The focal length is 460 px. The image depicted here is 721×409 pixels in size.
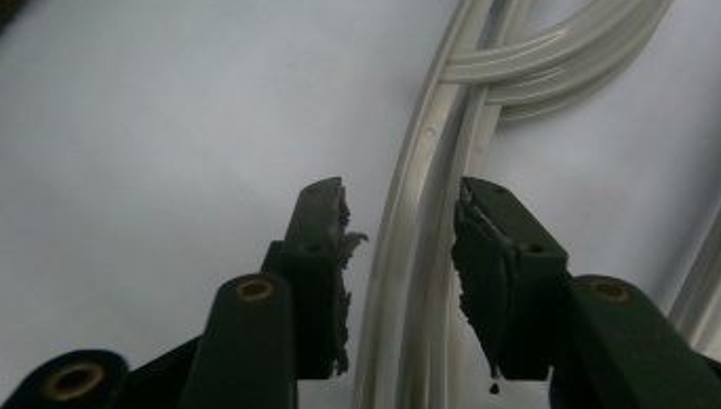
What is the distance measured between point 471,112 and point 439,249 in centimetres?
4.5

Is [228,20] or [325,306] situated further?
[228,20]

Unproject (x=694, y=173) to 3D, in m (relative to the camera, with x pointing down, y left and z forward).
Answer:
(-0.010, -0.114, 0.155)

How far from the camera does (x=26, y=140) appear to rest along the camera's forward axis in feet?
0.54

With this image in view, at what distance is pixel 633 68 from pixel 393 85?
86mm

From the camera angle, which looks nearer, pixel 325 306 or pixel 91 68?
pixel 325 306

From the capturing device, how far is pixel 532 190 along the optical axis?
15.6cm

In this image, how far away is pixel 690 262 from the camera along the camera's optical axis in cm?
15.2

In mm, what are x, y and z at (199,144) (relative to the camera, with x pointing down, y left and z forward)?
(-21, 57, 162)

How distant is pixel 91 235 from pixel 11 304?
1.39 inches

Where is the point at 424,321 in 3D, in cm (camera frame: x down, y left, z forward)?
(3.2, -1.8, 12.8)

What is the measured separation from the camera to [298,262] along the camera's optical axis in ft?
0.24

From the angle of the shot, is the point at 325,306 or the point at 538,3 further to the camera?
the point at 538,3

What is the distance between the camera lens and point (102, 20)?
0.17m

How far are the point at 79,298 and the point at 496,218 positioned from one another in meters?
0.14

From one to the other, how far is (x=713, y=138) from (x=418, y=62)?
0.10 metres

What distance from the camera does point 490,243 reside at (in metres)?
0.08

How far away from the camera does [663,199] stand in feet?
0.51

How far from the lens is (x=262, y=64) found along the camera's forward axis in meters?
0.17

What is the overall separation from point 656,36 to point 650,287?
8.9 cm

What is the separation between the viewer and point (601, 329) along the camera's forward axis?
0.06 metres
